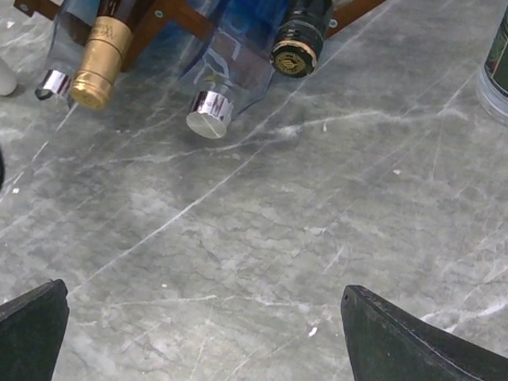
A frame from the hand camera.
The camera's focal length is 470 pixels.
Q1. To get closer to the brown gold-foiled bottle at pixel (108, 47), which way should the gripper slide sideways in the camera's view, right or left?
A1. left

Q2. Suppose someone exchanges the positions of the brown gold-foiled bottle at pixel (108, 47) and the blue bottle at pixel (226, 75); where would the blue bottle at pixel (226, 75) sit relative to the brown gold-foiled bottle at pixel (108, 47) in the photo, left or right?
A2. left

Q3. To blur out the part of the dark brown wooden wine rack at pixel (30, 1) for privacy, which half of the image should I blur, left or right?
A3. left

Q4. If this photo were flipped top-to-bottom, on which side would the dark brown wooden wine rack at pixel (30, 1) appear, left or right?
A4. left

